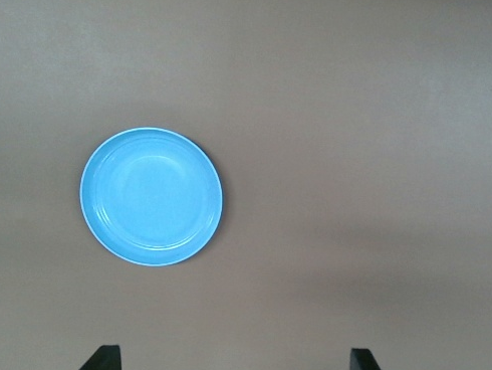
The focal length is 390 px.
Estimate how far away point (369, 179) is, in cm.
57.6
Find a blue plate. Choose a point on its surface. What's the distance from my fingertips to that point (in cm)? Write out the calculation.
Where the fingertips would meet: pixel (238, 355), depth ~ 16.4 cm
Blue plate: pixel (152, 189), depth ~ 56.0 cm
Forward = object depth - fingertip depth = 56.0 - 16.4 = 39.6 cm
Right of the fingertips ~ -15.1 cm
Down from the fingertips ~ -9.5 cm
Total distance = sqrt(forward**2 + right**2 + down**2) = sqrt(39.6**2 + (-15.1)**2 + (-9.5)**2) = 43.4 cm
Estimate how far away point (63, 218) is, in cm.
57.0
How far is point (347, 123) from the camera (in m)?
0.557
